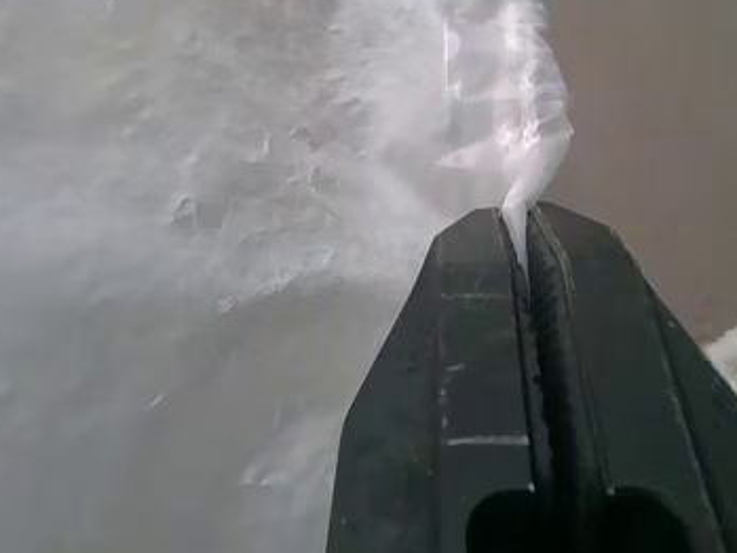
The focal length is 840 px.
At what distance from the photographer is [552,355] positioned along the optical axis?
7.0cm

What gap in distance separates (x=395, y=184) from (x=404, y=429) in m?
0.06

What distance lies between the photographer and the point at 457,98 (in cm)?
11.3

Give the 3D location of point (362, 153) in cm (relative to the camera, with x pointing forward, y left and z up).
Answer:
(11.9, 0.1, 1.8)

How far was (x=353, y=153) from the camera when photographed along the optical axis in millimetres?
119

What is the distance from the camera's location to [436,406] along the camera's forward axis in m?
0.07

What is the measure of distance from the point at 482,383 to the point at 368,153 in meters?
0.06

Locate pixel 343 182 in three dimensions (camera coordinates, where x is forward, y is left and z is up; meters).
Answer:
(0.117, 0.003, 0.013)

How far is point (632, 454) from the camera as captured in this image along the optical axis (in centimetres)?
6.0

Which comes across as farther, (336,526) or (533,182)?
(533,182)

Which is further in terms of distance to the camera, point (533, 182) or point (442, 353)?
point (533, 182)

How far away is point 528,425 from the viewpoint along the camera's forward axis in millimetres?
64

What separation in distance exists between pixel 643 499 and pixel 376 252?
2.38 inches

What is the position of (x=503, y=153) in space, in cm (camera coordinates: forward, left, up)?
(10.5, -1.7, 1.6)

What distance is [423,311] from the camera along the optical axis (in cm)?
7.4

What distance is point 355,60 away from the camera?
0.12 m

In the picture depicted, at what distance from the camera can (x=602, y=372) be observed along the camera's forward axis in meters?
0.07

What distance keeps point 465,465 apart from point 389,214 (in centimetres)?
5.7
